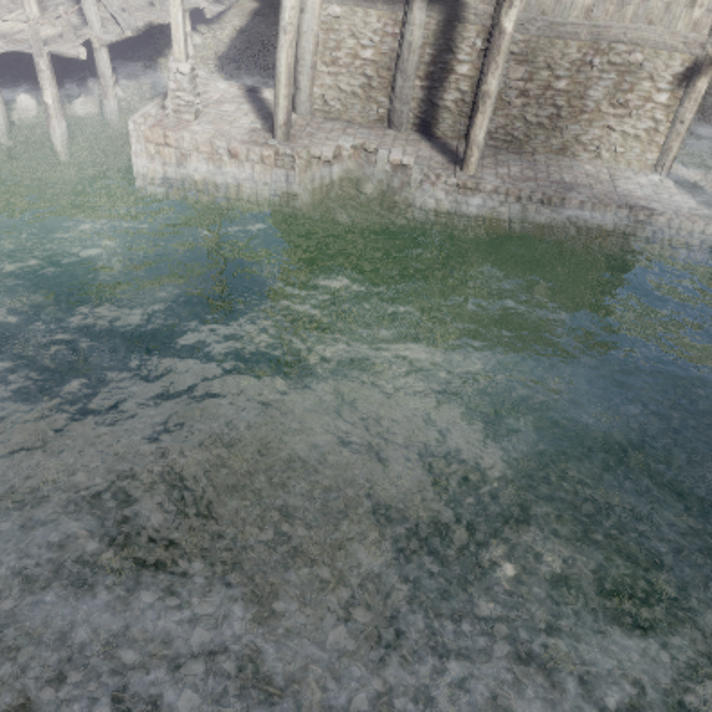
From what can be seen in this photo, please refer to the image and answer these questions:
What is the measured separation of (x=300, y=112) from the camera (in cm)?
1608

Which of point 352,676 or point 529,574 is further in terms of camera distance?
point 529,574

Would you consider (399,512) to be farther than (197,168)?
No

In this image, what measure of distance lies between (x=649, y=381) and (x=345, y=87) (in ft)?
35.3

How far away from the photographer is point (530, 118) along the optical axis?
51.5 feet

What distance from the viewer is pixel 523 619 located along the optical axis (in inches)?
268

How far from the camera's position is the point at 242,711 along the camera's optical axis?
562 cm

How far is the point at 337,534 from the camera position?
7491mm

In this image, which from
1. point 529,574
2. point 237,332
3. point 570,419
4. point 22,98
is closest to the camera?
point 529,574

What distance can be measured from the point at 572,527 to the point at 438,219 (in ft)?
28.9

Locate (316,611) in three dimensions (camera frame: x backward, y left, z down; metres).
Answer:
(-6.62, 0.48, 3.05)

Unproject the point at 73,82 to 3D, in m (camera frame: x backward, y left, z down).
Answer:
(-19.00, 9.11, -8.71)

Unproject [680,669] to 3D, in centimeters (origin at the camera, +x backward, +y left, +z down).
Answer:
(-650, -374, 363)

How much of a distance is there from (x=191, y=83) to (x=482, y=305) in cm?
904

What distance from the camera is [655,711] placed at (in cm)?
607

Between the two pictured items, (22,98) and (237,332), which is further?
(22,98)

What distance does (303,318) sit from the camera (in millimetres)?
11509

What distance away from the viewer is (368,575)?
7.09 meters

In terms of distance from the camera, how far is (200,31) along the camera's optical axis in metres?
22.3

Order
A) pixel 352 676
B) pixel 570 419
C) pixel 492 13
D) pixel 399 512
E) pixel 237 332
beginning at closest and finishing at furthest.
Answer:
pixel 352 676, pixel 399 512, pixel 570 419, pixel 237 332, pixel 492 13

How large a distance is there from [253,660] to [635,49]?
15.5 metres

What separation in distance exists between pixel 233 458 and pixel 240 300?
14.2ft

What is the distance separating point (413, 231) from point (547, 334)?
448 centimetres
